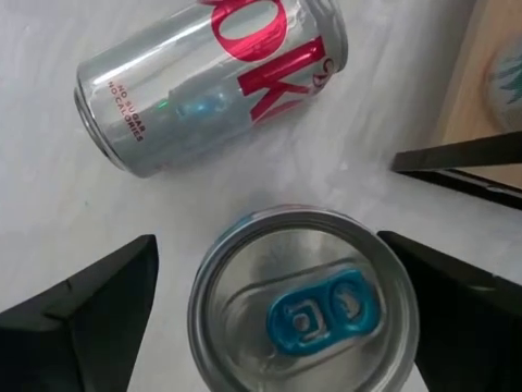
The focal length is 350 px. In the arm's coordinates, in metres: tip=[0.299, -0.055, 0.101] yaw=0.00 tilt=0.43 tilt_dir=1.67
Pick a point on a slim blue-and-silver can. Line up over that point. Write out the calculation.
Slim blue-and-silver can: pixel (305, 299)
Spot straight below the gripper: (265, 255)
Gap right in the image ~ 0.008 m
Gap up in the image ~ -0.006 m
Image right, in the arm's axes = (cos(yaw), sin(yaw)) = (cos(0.00), sin(0.00)) = (1.000, 0.000)
Image up, in the arm's axes = (-sin(yaw), cos(yaw)) = (0.000, 1.000)
Move = gap right * image right + gap up * image up = 0.008 * (1.000, 0.000) + (-0.006) * (0.000, 1.000) = (0.008, -0.006) m
New position = tip + move = (0.299, -0.055) + (0.008, -0.006) = (0.307, -0.061) m
Length of the move = sqrt(0.008**2 + (-0.006)**2) = 0.010 m
Already lined up (within 0.02 m)? 0.010 < 0.02, so yes
